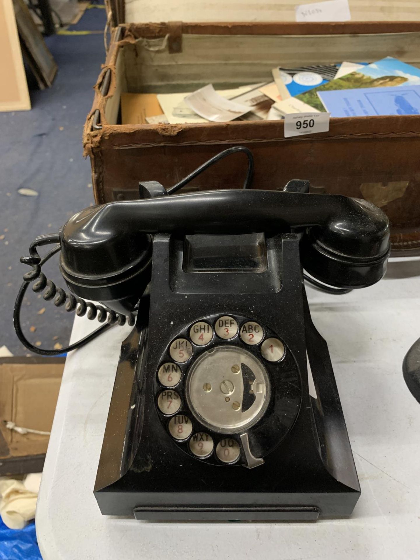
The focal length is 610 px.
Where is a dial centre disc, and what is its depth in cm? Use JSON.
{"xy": [227, 389], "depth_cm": 36.3}
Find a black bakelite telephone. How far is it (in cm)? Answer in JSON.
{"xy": [218, 345], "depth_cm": 36.7}
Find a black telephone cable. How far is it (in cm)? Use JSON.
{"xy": [60, 299], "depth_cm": 44.2}
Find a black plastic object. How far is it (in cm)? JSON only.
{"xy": [230, 211], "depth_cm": 37.9}
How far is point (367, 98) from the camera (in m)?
0.596
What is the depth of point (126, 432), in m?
0.389
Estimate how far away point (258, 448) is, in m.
0.353
